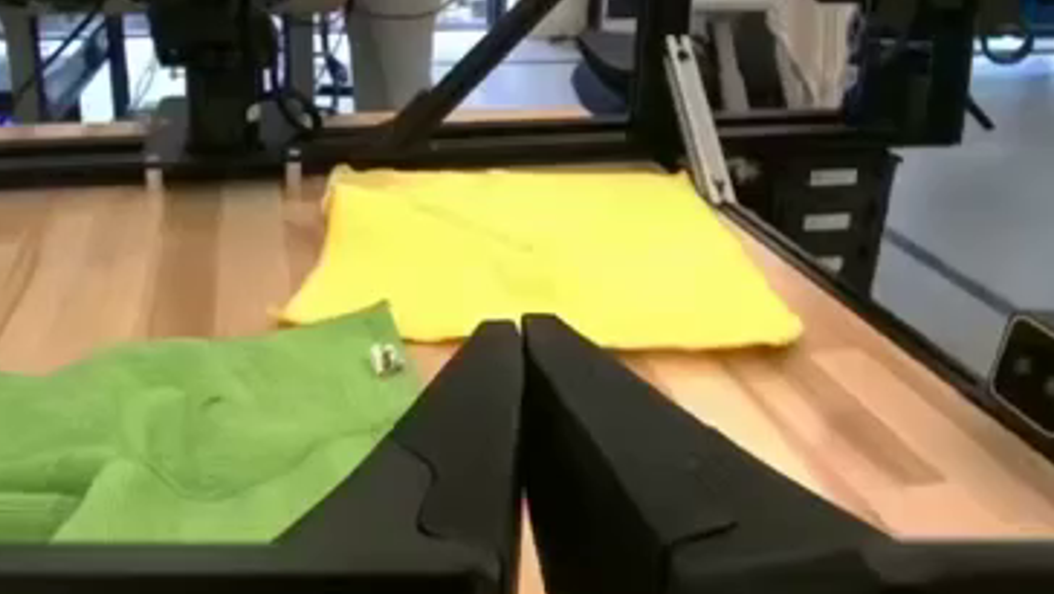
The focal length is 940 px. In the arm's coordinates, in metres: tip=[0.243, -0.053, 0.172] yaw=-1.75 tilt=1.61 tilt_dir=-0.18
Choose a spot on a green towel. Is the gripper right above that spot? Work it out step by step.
Green towel: at (175, 444)
Going straight down, the gripper lands: below the image
Offset right in the image ~ -0.114 m
Offset up in the image ~ 0.254 m
Image right, in the arm's axes = (cos(yaw), sin(yaw)) = (cos(-1.75), sin(-1.75)) = (-0.178, -0.984)
Image up, in the arm's axes = (-sin(yaw), cos(yaw)) = (0.984, -0.178)
Move = offset right * image right + offset up * image up = -0.114 * (-0.178, -0.984) + 0.254 * (0.984, -0.178) = (0.270, 0.067) m
Goal = tip + move = (0.243, -0.053) + (0.270, 0.067) = (0.513, 0.014) m
Distance to move = sqrt(0.270**2 + 0.067**2) = 0.278 m
Lined up (within 0.02 m)? 0.278 >= 0.02, so no
